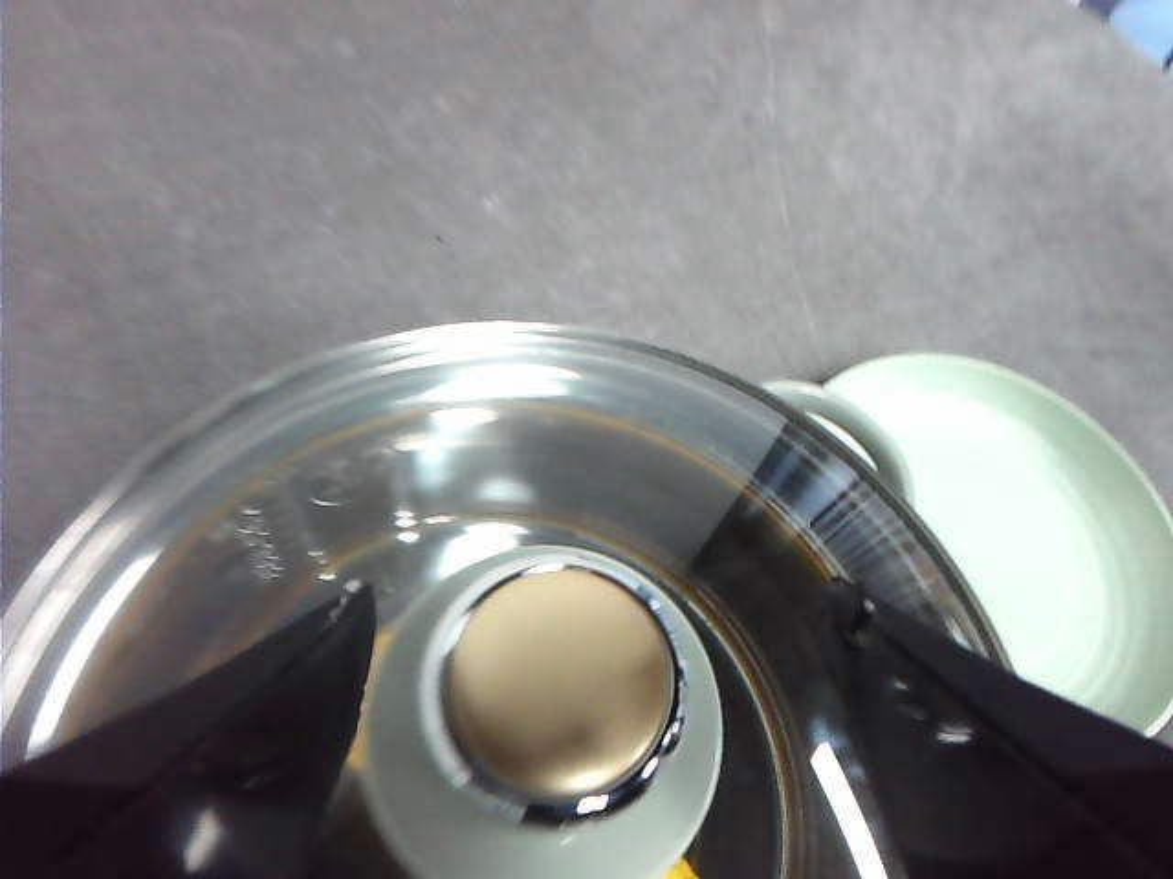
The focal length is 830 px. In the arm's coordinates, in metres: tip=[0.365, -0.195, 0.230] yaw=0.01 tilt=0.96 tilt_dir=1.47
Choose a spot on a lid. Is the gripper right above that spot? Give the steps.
Lid: pixel (589, 511)
Going straight down, the gripper lands at: (584, 652)
Gap right in the picture ≈ 0.014 m
Gap up in the picture ≈ 0.082 m
Picture right, in the arm's axes = (cos(yaw), sin(yaw)) = (cos(0.01), sin(0.01)) = (1.000, 0.010)
Picture up, in the arm's axes = (-sin(yaw), cos(yaw)) = (-0.010, 1.000)
Move = gap right × picture right + gap up × picture up = 0.014 × (1.000, 0.010) + 0.082 × (-0.010, 1.000) = (0.013, 0.082) m
Target = tip + move = (0.365, -0.195) + (0.013, 0.082) = (0.378, -0.113) m
Length of the move = √(0.013² + 0.082²) = 0.083 m
Lined up (within 0.02 m)? 0.083 ≥ 0.02, so no
